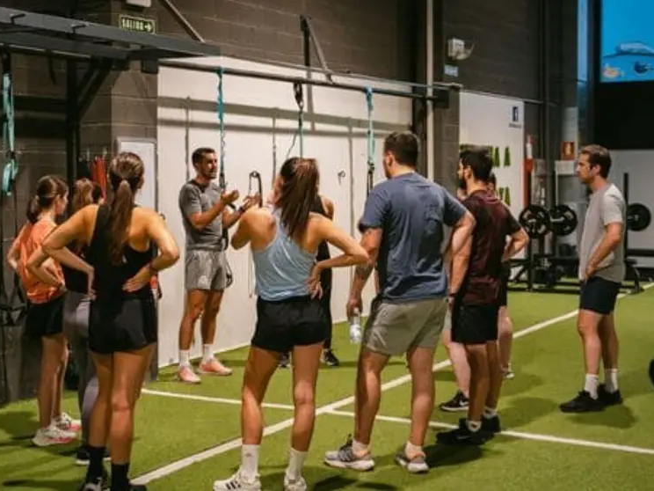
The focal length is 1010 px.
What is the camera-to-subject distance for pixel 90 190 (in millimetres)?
5045

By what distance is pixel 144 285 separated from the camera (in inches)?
172

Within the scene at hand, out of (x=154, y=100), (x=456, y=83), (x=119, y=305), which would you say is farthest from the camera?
(x=456, y=83)

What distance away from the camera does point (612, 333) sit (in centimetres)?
638

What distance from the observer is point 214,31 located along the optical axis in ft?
28.1

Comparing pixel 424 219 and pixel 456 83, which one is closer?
pixel 424 219

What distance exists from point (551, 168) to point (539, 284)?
2570 millimetres

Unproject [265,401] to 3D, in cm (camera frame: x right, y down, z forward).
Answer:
(-41, 105, 674)

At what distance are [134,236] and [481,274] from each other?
6.85 ft

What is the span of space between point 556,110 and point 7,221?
1061 centimetres

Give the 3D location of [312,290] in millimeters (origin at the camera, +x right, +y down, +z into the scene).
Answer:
(-65, 202, 4505)

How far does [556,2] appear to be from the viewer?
1549 cm

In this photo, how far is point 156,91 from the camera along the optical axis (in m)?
7.58

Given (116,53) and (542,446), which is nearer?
(542,446)

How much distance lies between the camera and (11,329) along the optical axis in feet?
21.7

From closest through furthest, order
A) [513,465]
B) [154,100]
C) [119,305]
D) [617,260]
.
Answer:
[119,305] → [513,465] → [617,260] → [154,100]

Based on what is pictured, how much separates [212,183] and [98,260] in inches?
136

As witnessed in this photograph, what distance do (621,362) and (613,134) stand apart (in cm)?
835

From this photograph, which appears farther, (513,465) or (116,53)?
(116,53)

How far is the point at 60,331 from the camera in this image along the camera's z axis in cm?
544

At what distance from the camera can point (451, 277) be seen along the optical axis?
219 inches

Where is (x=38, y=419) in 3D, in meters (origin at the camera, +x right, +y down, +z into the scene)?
(-1.79, 1.08, 6.18)

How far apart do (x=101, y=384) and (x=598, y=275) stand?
3.22 metres
